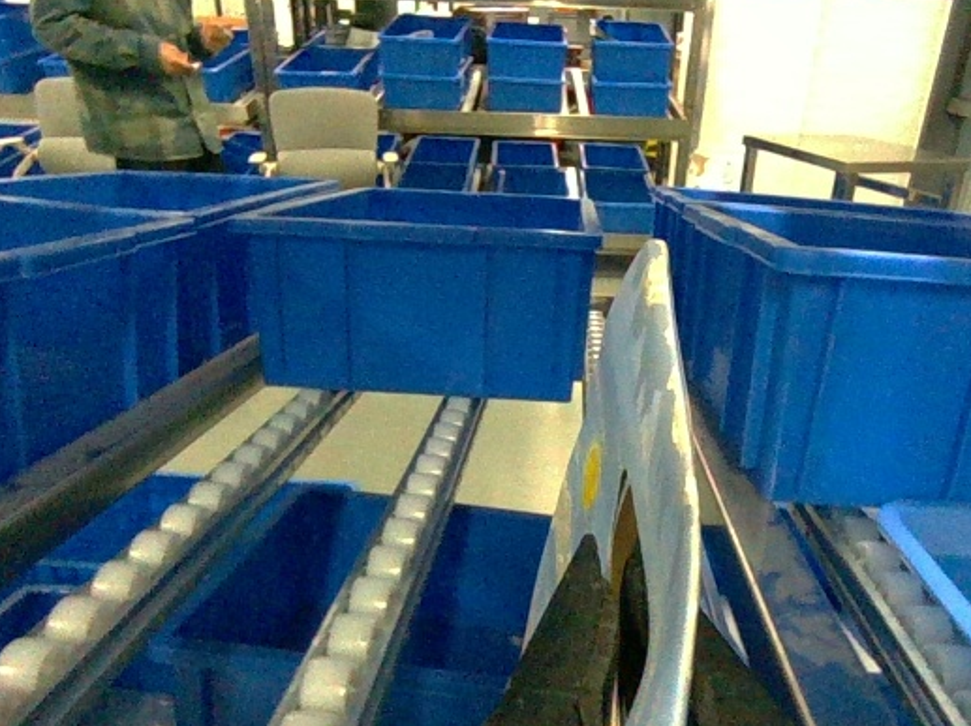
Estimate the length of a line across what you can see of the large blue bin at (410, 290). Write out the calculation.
Physical span ≈ 31.9 cm
Endpoints: (253, 283), (587, 300)
Span in pixels = √((587 - 253)² + (300 - 283)²) = 334 px
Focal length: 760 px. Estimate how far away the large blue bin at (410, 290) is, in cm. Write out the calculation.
Distance from the camera = focal length · physical span / span in pixels = 760 · 31.9 / 334 = 72.6 cm
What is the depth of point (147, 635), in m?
0.43
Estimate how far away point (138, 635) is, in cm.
42.0
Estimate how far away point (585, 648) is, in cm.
7.5
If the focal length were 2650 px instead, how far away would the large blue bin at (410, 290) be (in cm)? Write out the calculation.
Distance from the camera = focal length · physical span / span in pixels = 2650 · 31.9 / 334 = 253.1 cm
